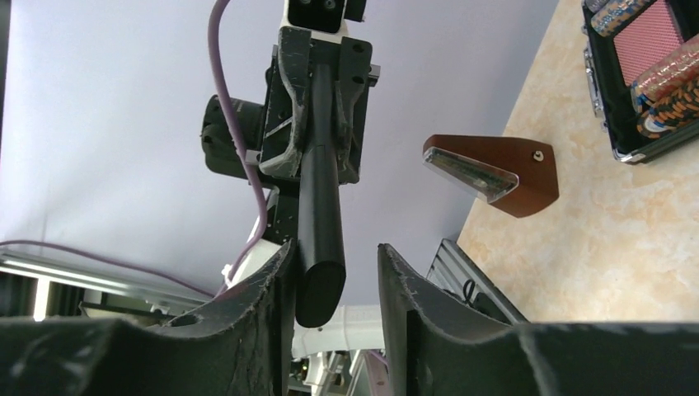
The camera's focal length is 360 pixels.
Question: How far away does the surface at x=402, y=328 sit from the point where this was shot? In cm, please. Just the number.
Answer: 8.5

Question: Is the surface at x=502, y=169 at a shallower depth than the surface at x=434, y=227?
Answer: Yep.

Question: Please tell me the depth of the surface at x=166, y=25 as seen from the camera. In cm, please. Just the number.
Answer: 64.8

